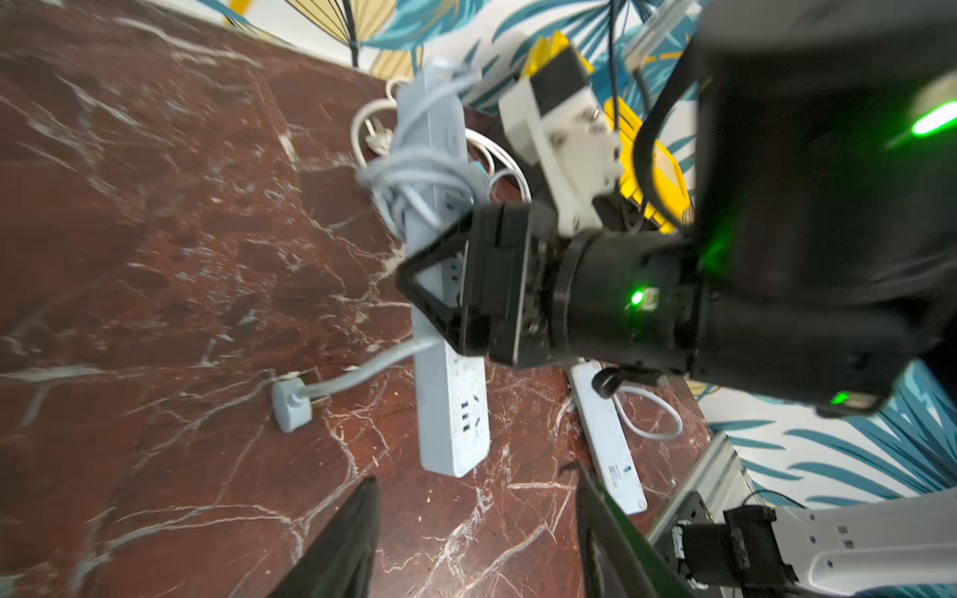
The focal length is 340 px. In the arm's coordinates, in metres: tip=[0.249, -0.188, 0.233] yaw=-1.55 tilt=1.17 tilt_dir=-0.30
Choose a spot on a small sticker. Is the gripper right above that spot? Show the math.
Small sticker: at (614, 469)
Going straight down, the gripper lands at: (296, 520)
Offset right in the picture ≈ 0.342 m
Offset up in the picture ≈ 0.056 m
Picture right, in the arm's axes = (cos(yaw), sin(yaw)) = (cos(-1.55), sin(-1.55)) = (0.021, -1.000)
Picture up, in the arm's axes = (-sin(yaw), cos(yaw)) = (1.000, 0.021)
Move = offset right × picture right + offset up × picture up = 0.342 × (0.021, -1.000) + 0.056 × (1.000, 0.021) = (0.063, -0.341) m
Target = tip + move = (0.249, -0.188) + (0.063, -0.341) = (0.312, -0.529) m
Distance to move = √(0.063² + (-0.341)²) = 0.347 m
Lined up (within 0.02 m)? 0.347 ≥ 0.02, so no
